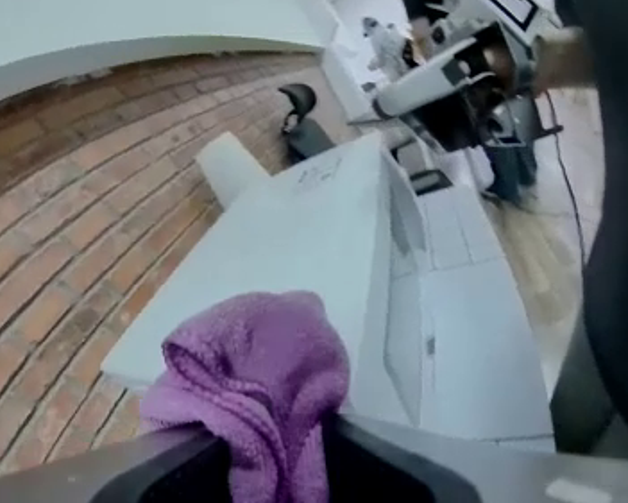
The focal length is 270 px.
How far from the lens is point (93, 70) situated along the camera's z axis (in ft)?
1.55

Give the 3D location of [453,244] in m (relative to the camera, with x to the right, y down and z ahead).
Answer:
(0.284, -0.018, 0.535)

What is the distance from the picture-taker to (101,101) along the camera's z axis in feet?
1.59

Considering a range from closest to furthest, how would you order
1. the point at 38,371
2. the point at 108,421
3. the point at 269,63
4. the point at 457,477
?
the point at 457,477 < the point at 38,371 < the point at 108,421 < the point at 269,63

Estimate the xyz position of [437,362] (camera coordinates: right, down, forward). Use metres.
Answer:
(0.178, 0.152, 0.353)

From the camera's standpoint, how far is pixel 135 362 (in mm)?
211

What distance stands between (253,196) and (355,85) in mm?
3009

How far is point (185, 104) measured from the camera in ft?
2.43

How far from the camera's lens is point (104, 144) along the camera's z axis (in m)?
0.48

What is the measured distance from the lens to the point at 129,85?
56.6 cm

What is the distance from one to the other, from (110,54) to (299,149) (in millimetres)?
771

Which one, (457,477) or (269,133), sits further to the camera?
(269,133)

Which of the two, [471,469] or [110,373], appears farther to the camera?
[110,373]

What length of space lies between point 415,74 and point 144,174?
1.961ft

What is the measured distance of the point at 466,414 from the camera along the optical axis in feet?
0.92

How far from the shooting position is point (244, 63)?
1.15 metres

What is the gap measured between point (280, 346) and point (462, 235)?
0.55 meters

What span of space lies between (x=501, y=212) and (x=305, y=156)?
1.41 m

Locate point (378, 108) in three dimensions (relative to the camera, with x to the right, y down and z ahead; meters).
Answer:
(0.058, -0.125, 0.226)

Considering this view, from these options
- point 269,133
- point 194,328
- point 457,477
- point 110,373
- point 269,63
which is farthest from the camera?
point 269,63

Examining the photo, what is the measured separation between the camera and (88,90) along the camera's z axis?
1.500 feet

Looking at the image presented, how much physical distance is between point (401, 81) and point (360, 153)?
162 millimetres

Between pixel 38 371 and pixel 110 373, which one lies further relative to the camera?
pixel 38 371
